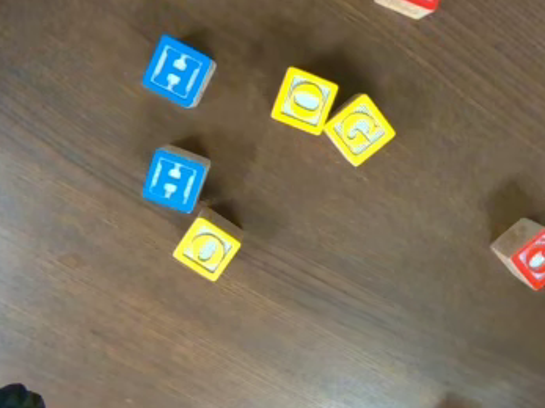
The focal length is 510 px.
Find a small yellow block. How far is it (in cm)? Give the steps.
Position in the image: (305, 98)
Edge pixels: (280, 92), (330, 111)
Size in the image = √((330 − 280)² + (111 − 92)²) = 53 px
Physical size ≈ 3.0 cm
Distance from the camera = focal length × physical size ÷ size in the image = 510 × 3.0 ÷ 53 = 28.9 cm
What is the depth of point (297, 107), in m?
0.289
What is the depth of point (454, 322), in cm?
35.9
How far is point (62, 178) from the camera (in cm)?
32.2
